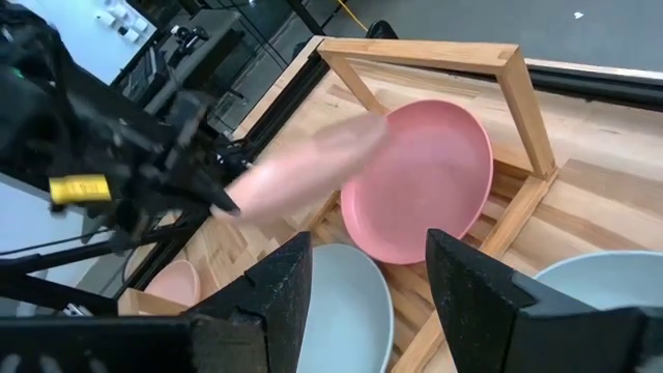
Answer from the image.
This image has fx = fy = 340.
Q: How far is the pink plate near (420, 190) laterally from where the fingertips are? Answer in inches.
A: right by 3.3
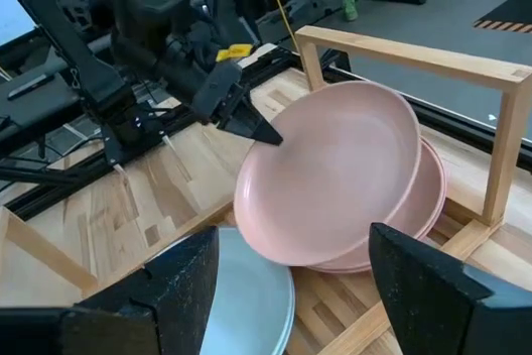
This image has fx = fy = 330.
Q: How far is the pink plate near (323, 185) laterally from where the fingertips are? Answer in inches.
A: right by 2.0
